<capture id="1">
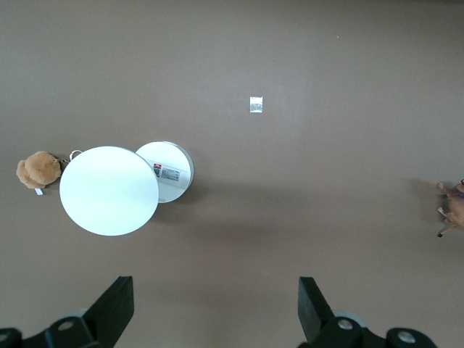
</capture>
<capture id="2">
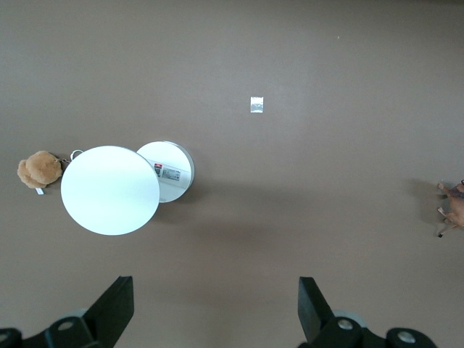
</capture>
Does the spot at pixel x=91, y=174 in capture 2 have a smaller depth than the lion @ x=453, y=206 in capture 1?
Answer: yes
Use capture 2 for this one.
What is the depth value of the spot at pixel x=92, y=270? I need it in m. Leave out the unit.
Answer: 0.60
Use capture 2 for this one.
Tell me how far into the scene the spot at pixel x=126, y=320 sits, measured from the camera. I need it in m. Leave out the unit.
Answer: 0.14
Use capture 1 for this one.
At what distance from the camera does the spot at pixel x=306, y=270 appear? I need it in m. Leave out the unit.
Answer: 0.59
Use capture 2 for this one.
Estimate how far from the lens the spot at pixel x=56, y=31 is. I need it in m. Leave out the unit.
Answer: 0.53
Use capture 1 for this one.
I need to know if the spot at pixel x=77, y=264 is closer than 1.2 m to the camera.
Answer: yes
